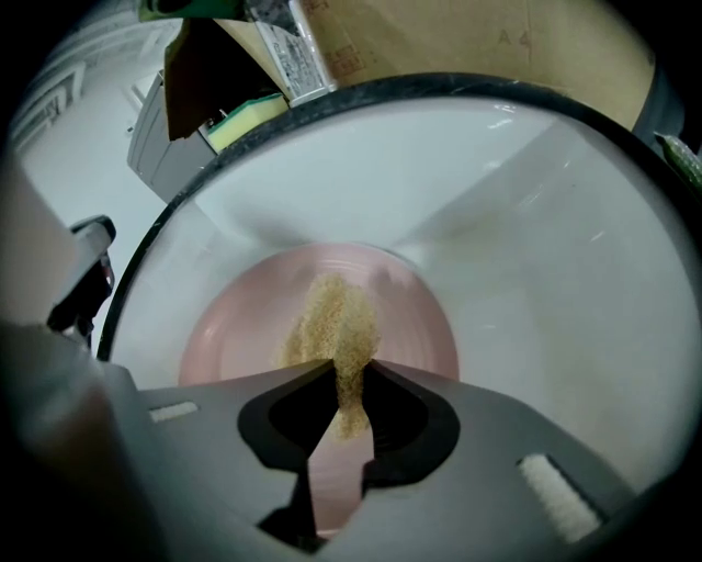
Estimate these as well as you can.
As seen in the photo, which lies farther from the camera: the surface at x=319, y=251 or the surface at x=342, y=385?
surface at x=319, y=251
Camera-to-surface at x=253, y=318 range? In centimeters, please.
17.6
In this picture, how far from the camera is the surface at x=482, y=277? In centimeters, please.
11.7
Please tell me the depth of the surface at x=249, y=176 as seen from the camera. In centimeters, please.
13.7
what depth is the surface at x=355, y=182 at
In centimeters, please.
12.8
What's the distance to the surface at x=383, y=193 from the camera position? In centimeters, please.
13.0
